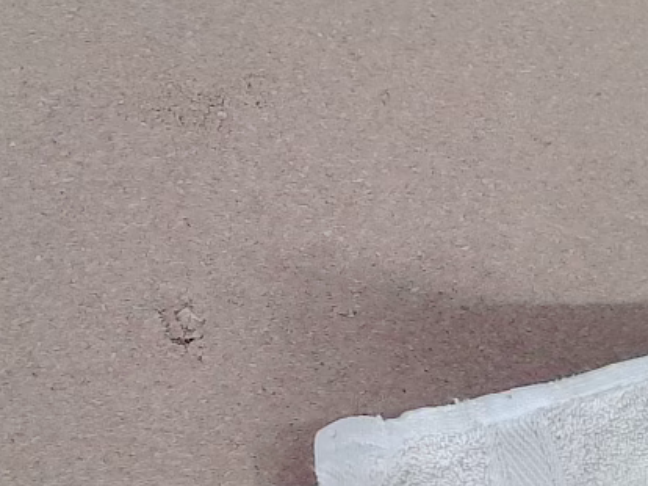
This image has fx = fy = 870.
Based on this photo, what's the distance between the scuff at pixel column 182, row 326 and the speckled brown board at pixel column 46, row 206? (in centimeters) I get 5.8 centimetres.
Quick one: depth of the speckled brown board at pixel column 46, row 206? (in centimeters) It's 26.0 centimetres away.
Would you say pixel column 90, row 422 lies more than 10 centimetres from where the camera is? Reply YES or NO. YES
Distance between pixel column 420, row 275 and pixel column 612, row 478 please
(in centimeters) The distance is about 9.3 centimetres.
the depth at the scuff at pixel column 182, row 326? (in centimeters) Approximately 26.2 centimetres.
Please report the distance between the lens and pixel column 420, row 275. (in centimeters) Depth: 28.2 centimetres.
